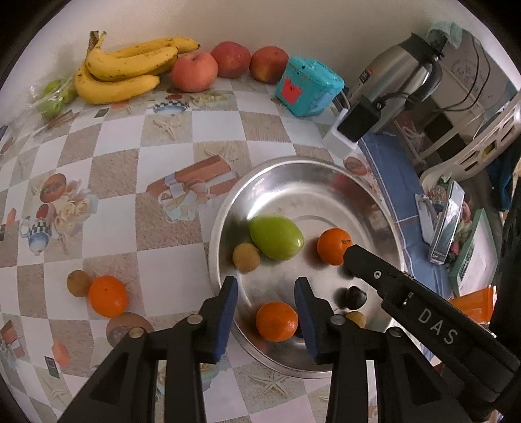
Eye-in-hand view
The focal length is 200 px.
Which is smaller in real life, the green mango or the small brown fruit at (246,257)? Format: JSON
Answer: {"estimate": "small brown fruit"}
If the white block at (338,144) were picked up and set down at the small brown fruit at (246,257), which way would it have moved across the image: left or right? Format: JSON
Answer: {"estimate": "left"}
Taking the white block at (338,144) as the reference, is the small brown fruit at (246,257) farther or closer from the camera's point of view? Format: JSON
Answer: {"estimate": "closer"}
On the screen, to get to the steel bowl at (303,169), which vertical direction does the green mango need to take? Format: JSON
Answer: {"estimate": "up"}
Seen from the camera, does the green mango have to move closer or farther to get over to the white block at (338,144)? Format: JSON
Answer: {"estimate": "farther"}
